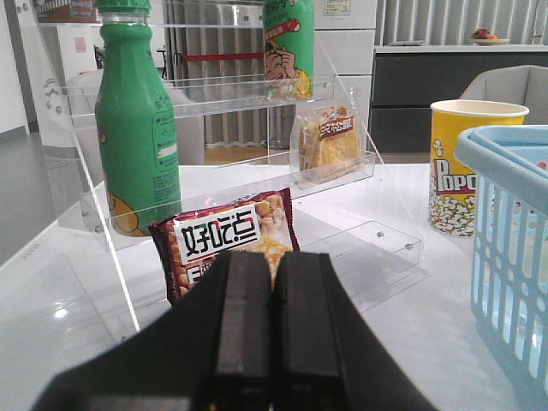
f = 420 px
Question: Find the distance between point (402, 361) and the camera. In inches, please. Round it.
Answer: Its depth is about 15 in.

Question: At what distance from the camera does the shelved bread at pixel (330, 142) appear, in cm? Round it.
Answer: About 50 cm from the camera.

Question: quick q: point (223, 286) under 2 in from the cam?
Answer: no

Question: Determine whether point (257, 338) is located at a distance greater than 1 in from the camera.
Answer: yes

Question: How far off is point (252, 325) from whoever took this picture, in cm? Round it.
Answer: Looks like 8 cm.

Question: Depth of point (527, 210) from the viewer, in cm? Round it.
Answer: Close to 30 cm.

